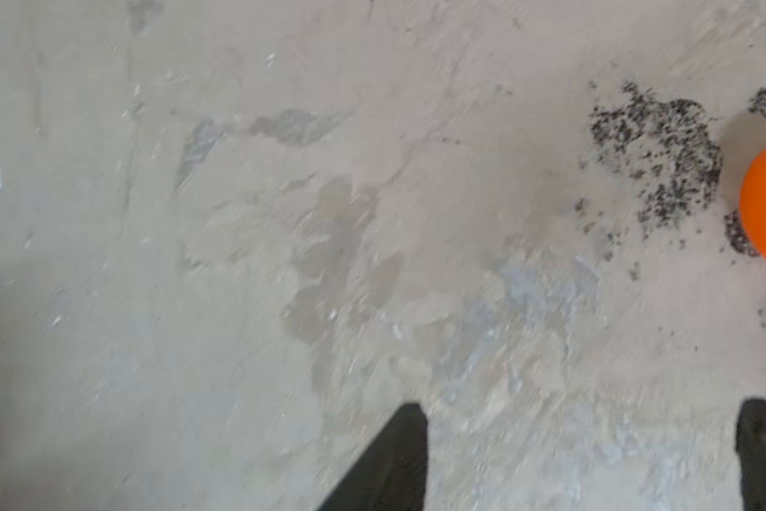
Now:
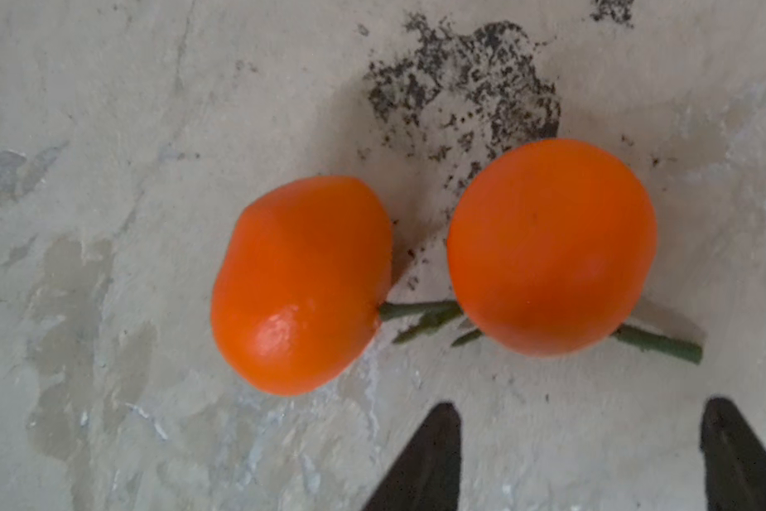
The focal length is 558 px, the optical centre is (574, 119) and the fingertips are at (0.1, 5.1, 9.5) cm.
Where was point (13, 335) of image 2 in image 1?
[281, 244]
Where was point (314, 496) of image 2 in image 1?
[515, 396]
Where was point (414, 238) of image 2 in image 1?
[613, 226]
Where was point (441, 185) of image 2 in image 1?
[636, 195]
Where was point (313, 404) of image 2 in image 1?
[524, 329]
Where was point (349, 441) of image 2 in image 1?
[547, 359]
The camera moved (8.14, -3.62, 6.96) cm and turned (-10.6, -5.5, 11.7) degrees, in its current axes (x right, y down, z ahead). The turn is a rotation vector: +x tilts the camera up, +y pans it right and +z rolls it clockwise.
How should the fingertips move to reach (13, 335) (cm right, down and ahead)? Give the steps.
Same point in image 1: (281, 244)
Lens distortion: small
Corrected for the turn = (281, 244) rotated by (10.6, 5.5, -11.7) degrees = (372, 184)
Disparity in x = 372 - 13 = 359 px
Pixels from centre = 372 - 574 = -202 px
Depth = (focal length * move right - pixels from centre * move ahead) / disparity = (558 * 8.14 - (-202) * 6.96) / 359 = (4542.12 - (-1405.92)) / 359 = 5948.04 / 359 = 16.6 cm
Right of the camera ≈ -16.8 cm
Down from the camera ≈ 6.0 cm
From the fingertips = (right, down, depth) - fingertips = (-16.8, 6.0, 16.6) - (0.1, 5.1, 9.5) = (-16.9, 0.9, 7.1) cm
Would closing now pinch that exact spot? no
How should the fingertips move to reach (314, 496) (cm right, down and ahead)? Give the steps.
Same point in image 1: (515, 396)
Lens distortion: small
Corrected for the turn = (515, 396) rotated by (10.6, 5.5, -11.7) degrees = (614, 278)
Disparity in x = 614 - 314 = 300 px
Pixels from centre = 614 - 574 = 40 px
Depth = (focal length * move right - pixels from centre * move ahead) / disparity = (558 * 8.14 - 40 * 6.96) / 300 = (4542.12 - 278.4) / 300 = 4263.72 / 300 = 14.2 cm
Right of the camera ≈ -6.6 cm
Down from the camera ≈ 9.0 cm
From the fingertips = (right, down, depth) - fingertips = (-6.6, 9.0, 14.2) - (0.1, 5.1, 9.5) = (-6.7, 3.9, 4.7) cm
Would closing now pinch that exact spot? no
